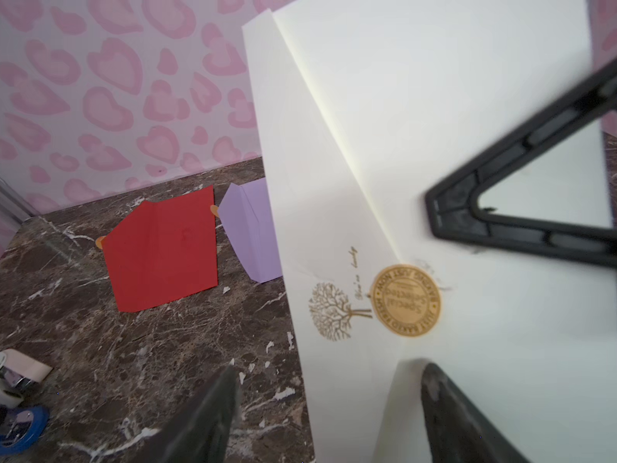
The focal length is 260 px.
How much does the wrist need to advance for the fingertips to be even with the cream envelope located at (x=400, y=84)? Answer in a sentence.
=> The approach depth from the fingertips to the cream envelope located at (x=400, y=84) is about 3.7 cm.
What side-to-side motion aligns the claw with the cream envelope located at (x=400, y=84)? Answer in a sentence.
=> Measured left/right from the fingertips, the cream envelope located at (x=400, y=84) sits 2.5 cm right.
